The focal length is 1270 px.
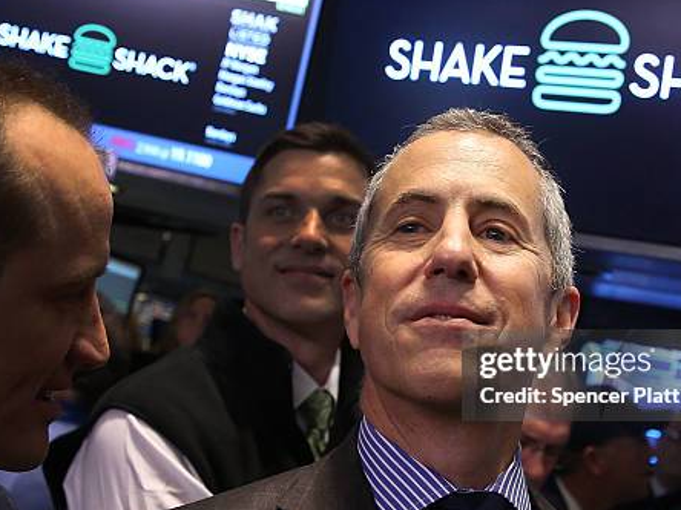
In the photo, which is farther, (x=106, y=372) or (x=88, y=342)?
(x=106, y=372)

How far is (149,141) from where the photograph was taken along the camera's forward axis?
123 inches

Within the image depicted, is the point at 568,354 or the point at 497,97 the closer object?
the point at 568,354

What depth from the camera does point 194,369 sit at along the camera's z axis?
2.48 m

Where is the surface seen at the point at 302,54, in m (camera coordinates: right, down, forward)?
(-0.09, -0.50, 3.16)

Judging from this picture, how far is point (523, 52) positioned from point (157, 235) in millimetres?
1214

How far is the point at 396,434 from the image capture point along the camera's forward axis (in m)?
1.79

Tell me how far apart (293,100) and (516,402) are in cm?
187

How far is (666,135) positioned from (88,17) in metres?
1.42

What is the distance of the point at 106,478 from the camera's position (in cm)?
231

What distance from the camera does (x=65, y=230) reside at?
1380mm

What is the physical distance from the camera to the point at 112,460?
231 cm

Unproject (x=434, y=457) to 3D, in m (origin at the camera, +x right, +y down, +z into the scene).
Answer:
(0.13, 0.28, 1.75)

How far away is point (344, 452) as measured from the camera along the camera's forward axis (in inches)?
71.0

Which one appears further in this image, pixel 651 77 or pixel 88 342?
pixel 651 77

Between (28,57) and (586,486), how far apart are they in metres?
1.94

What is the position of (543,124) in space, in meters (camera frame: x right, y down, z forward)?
(0.48, -0.31, 3.01)

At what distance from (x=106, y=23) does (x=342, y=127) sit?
64 cm

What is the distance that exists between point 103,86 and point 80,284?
5.82 feet

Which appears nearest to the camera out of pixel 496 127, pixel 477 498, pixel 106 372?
pixel 477 498

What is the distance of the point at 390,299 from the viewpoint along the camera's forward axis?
1.81m

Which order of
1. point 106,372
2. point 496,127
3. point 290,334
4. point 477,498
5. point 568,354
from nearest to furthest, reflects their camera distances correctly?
point 568,354
point 477,498
point 496,127
point 290,334
point 106,372

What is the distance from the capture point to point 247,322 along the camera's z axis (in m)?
2.56
